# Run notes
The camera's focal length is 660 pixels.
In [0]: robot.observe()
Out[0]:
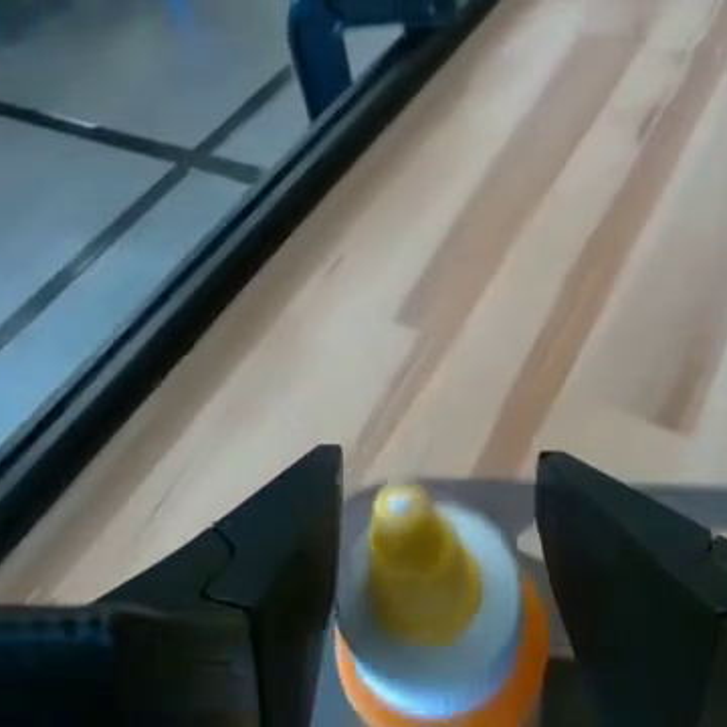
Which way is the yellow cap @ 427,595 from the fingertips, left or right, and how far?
Left by 6 mm.
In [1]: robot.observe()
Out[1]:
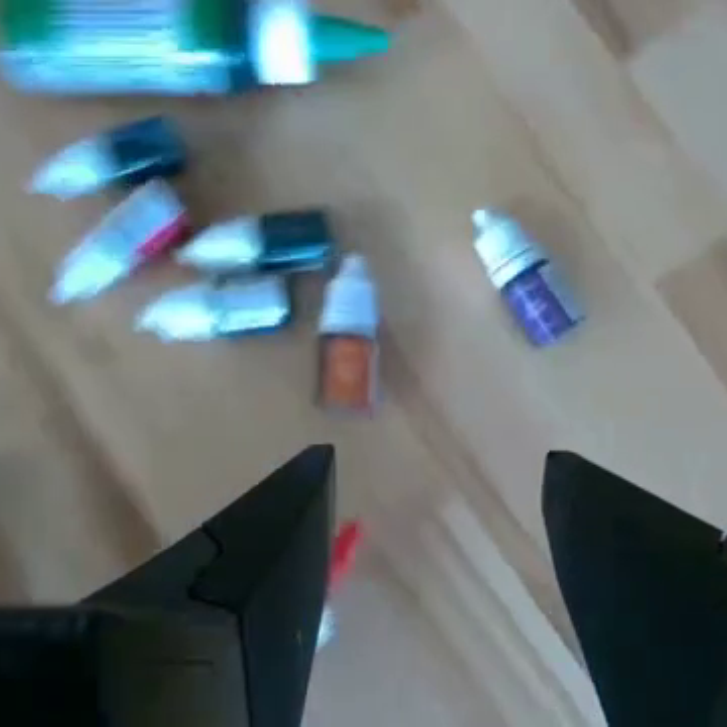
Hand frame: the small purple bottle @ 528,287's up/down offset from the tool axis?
Up by 9 mm.
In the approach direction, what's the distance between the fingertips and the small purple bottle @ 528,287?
Around 103 mm.
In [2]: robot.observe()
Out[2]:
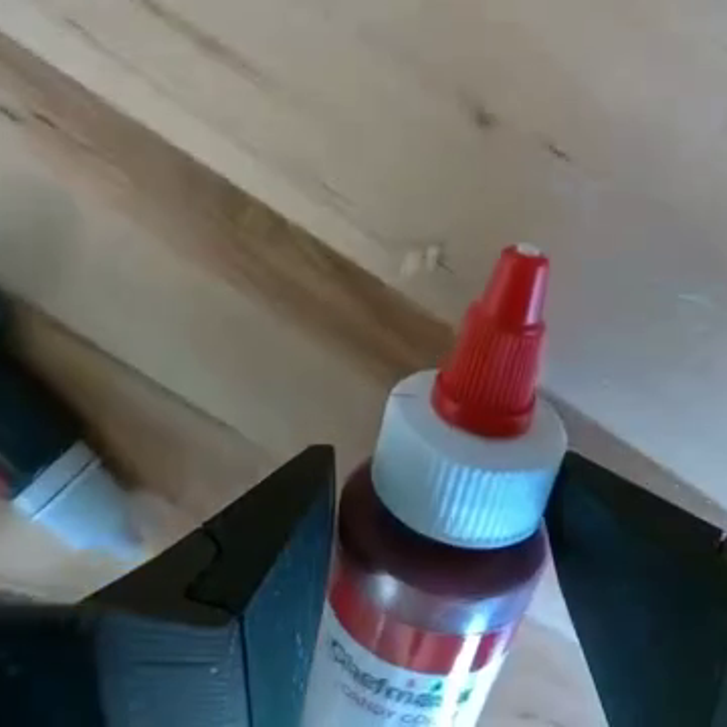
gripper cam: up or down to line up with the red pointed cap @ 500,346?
Up.
